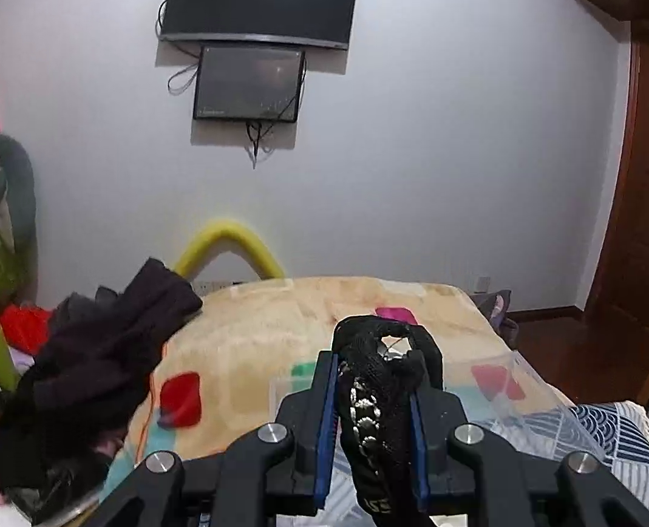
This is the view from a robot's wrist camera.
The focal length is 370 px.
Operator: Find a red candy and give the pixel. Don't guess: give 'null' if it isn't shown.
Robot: null
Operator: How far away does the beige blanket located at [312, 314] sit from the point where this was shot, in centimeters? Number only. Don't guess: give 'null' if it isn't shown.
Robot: 73.1
